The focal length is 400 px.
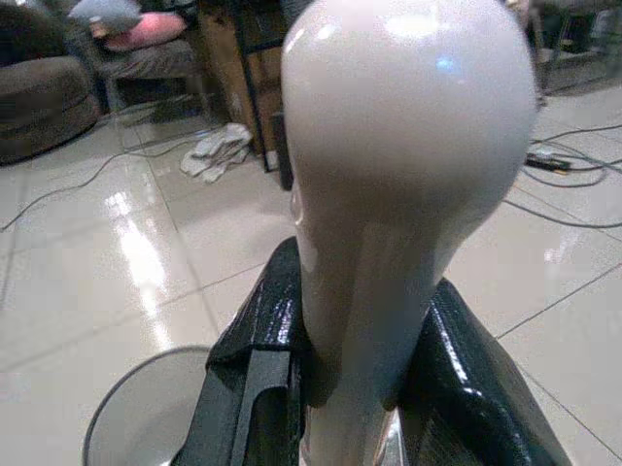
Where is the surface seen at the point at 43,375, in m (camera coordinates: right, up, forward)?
(-0.607, -0.318, 0.875)

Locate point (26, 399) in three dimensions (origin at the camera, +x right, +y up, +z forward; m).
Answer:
(-0.612, -0.354, 0.834)

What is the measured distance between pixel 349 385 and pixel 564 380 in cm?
90.0

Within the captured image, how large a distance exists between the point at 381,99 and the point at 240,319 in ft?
0.138

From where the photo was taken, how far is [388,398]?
0.068 metres

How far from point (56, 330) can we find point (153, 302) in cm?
23.5

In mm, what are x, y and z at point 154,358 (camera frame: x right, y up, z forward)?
(-244, -191, 596)

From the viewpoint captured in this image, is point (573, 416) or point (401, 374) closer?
point (401, 374)

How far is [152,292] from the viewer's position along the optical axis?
1039 mm

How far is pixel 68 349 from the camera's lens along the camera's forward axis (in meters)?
0.922

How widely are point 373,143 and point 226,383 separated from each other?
0.041 meters

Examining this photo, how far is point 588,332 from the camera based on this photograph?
836 millimetres

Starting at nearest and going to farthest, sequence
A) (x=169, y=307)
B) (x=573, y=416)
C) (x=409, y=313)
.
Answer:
(x=409, y=313) → (x=573, y=416) → (x=169, y=307)

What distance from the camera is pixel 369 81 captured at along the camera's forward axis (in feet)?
0.187

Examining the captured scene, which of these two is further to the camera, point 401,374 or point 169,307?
point 169,307

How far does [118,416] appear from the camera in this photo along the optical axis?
0.563 meters

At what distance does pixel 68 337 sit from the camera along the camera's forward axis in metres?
0.950

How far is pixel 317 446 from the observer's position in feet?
0.294

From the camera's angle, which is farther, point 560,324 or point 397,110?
point 560,324

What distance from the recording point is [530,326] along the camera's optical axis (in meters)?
0.862

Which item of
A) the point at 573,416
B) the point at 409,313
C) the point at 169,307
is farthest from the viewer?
the point at 169,307

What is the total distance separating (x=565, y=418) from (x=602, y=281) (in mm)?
371

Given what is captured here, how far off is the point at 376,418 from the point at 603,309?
1.025 meters
